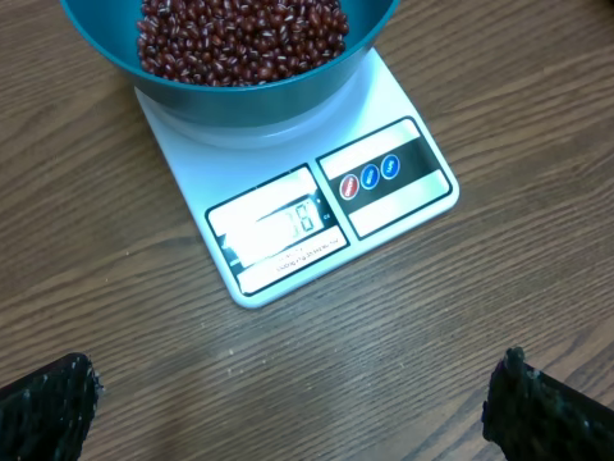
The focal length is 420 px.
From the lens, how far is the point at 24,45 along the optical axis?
0.968ft

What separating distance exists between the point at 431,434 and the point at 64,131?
0.977ft

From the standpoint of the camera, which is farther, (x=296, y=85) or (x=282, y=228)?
(x=282, y=228)

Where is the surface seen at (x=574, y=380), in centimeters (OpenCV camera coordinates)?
(15.4, 8.7, 23.9)

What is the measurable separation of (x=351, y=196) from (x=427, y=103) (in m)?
0.098

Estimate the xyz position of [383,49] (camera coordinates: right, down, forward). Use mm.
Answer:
(55, -131, 301)

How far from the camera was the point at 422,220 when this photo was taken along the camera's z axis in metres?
0.250

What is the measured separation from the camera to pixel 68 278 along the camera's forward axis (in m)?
0.248

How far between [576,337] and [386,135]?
16.5 cm

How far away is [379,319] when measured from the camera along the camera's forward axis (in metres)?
0.246

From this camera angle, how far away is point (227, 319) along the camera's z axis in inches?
9.57

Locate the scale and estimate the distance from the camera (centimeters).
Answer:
(402, 219), 24.8 centimeters

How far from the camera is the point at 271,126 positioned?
224mm

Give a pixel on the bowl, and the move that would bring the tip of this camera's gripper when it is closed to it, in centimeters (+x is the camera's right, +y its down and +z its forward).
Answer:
(271, 95), offset (-1.3, -9.3, 8.6)

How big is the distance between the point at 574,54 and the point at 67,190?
0.368m

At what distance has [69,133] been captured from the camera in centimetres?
27.6

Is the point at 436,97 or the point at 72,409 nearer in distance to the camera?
the point at 72,409

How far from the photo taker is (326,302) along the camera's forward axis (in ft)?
0.813
